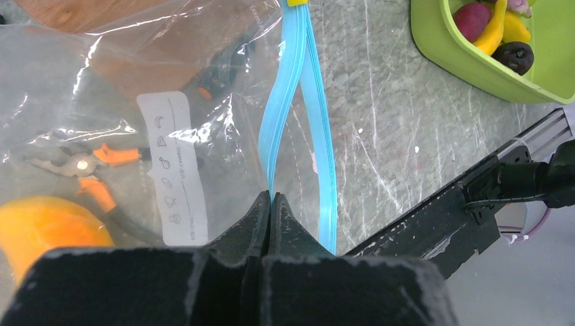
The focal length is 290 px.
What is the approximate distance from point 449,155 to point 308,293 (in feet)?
1.668

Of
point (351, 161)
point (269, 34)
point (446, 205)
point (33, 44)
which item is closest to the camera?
point (33, 44)

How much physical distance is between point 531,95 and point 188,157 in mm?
543

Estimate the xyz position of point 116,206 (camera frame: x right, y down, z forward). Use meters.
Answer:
(-0.155, 0.037, 0.265)

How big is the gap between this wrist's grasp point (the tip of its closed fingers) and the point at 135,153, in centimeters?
18.6

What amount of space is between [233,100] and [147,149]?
0.104 metres

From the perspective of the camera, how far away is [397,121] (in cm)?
42.6

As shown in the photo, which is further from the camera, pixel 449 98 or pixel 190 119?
pixel 449 98

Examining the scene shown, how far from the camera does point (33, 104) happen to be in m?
0.250

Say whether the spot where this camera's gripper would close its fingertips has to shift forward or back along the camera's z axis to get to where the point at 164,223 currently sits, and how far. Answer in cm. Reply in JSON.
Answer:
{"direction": "forward", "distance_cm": 13.6}

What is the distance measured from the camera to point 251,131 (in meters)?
0.331

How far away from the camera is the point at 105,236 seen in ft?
0.813

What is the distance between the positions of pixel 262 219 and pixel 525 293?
0.637 meters

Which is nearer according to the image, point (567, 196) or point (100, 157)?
point (100, 157)

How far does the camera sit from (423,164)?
44.0 centimetres

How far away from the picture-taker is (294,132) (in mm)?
355

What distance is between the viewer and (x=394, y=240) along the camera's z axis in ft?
1.319

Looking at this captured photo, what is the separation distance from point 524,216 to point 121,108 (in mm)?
668

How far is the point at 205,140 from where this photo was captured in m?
0.309

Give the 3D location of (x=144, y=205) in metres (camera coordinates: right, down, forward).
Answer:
(-0.137, 0.039, 0.280)

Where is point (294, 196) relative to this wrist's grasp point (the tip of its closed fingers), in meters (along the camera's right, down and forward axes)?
(0.015, 0.020, 0.198)

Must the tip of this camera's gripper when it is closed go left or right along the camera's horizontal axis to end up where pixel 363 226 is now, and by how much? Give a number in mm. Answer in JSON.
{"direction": "right", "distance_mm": 108}

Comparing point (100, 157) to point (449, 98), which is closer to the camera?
point (100, 157)

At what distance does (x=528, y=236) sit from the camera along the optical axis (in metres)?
0.527

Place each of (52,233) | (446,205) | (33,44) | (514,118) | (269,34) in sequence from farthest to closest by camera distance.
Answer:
(514,118) → (446,205) → (269,34) → (33,44) → (52,233)

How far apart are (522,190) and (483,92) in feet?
0.596

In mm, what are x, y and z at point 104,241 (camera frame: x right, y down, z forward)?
(-153, 64, 242)
